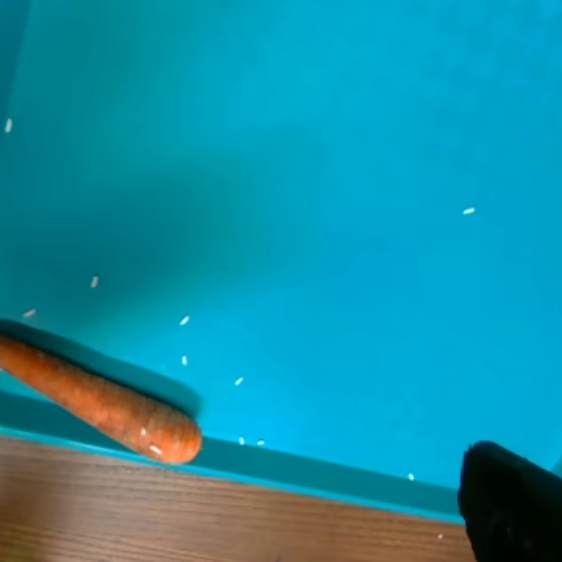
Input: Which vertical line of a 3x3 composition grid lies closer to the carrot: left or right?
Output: Left.
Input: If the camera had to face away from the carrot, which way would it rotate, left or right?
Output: Right.
